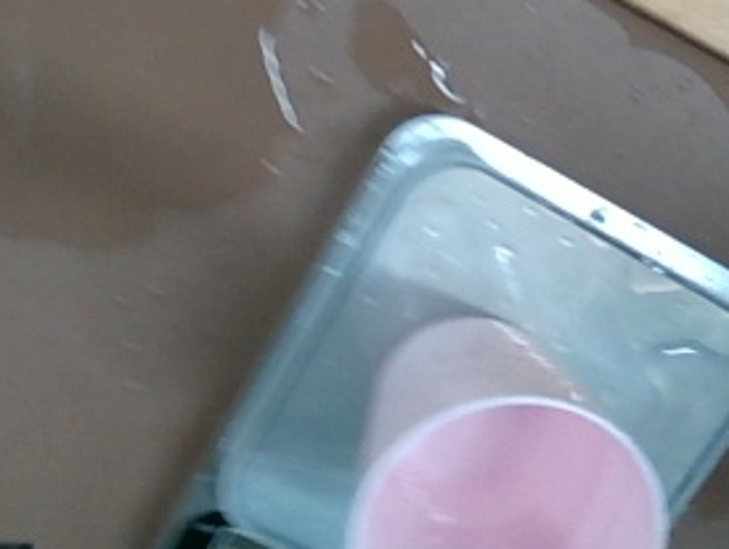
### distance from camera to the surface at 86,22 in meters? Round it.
around 0.32 m

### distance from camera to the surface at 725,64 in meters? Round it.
around 0.33 m

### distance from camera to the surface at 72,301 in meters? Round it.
around 0.35 m

